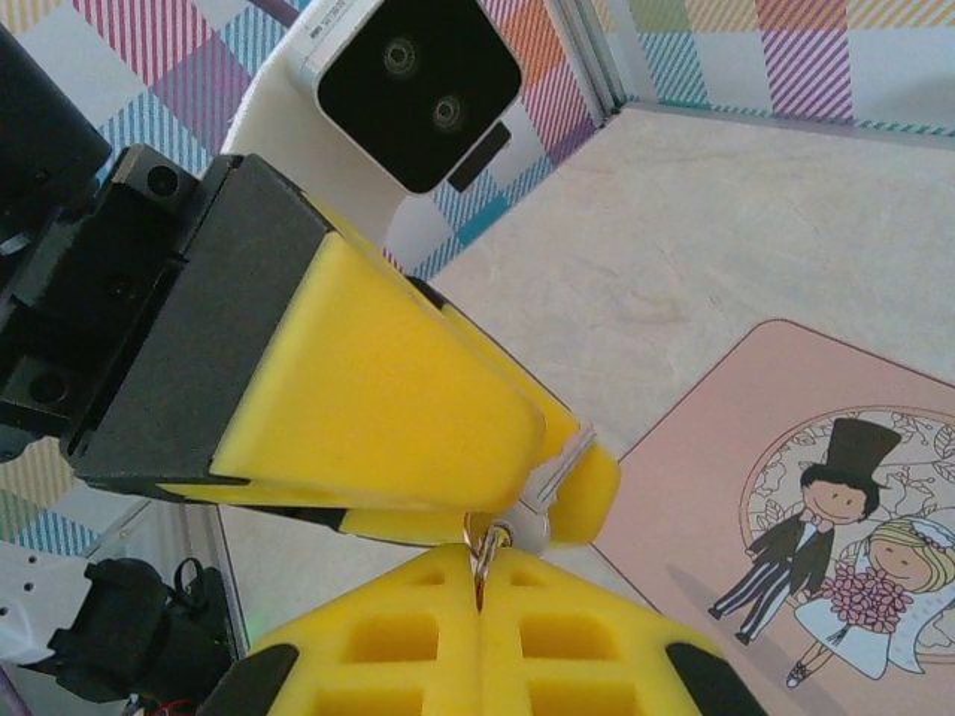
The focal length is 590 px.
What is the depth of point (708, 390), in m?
0.340
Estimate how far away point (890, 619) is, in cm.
23.2
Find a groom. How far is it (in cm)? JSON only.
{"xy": [791, 552], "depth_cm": 26.5}
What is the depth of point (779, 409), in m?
0.310
